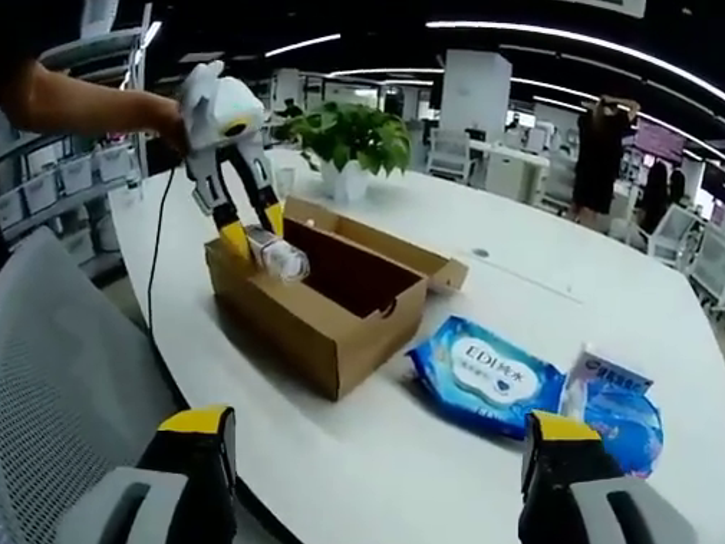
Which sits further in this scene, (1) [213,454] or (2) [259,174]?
(2) [259,174]

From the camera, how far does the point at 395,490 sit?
0.217 meters

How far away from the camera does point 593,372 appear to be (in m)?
0.275

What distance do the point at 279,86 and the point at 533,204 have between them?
17.465ft

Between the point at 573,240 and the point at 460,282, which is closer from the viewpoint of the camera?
the point at 460,282

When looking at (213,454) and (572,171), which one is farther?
(572,171)

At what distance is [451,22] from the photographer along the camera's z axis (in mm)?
3064

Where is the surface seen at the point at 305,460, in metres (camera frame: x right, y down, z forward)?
(-0.055, 0.174, 0.240)

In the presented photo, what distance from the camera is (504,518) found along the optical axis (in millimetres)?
180

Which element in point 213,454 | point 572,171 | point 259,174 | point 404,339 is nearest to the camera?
point 213,454

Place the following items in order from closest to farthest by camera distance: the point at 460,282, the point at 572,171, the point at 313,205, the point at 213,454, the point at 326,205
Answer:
the point at 213,454 < the point at 460,282 < the point at 313,205 < the point at 326,205 < the point at 572,171

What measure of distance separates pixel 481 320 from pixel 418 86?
19.837 feet

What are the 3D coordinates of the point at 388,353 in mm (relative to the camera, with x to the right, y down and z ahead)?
(30, 97, 350)

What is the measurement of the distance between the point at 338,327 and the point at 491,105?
5809 millimetres

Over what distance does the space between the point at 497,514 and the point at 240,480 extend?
0.769 ft

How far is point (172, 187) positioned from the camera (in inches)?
41.96

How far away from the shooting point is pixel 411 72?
195.57 inches

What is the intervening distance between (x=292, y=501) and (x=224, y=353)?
207 mm

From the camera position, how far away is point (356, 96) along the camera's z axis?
533.1 cm

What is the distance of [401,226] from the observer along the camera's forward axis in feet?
2.432

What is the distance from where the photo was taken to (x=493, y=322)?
0.427 metres

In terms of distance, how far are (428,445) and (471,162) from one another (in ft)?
11.375

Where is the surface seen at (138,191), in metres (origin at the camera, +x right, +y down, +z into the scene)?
(-0.891, -0.315, 0.935)
